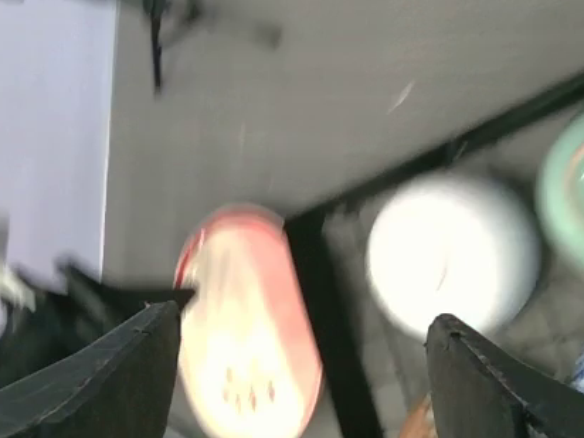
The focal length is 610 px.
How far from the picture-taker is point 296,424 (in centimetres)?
49.9

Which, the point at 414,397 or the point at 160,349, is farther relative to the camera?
the point at 414,397

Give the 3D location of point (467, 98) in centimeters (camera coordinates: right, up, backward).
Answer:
(13.0, 8.9, -45.3)

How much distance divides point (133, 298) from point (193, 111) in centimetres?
26.7

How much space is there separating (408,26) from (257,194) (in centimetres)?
21.6

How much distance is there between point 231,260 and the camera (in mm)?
570

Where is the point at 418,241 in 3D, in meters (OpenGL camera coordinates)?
(0.079, -0.014, -0.380)

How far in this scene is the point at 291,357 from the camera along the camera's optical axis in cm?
50.9

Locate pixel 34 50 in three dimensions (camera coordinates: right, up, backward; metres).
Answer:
(-0.324, 0.212, -0.790)

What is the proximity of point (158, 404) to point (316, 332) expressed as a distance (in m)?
0.362

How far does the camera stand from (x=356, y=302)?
0.523m

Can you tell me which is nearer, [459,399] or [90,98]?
[459,399]

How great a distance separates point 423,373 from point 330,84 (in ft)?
0.846

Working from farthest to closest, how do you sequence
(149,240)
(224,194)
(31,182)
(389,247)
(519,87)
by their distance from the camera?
(31,182)
(149,240)
(224,194)
(519,87)
(389,247)

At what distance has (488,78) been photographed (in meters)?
0.442

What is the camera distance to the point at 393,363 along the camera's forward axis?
49.8cm

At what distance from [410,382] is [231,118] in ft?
1.034

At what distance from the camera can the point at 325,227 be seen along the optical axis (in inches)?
21.42

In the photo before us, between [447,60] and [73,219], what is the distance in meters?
0.585

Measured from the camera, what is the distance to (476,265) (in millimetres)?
369

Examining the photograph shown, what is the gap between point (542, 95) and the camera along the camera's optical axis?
378 mm

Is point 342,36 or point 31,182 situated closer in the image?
point 342,36

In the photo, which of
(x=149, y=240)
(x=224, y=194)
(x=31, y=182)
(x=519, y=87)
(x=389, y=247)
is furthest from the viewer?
(x=31, y=182)
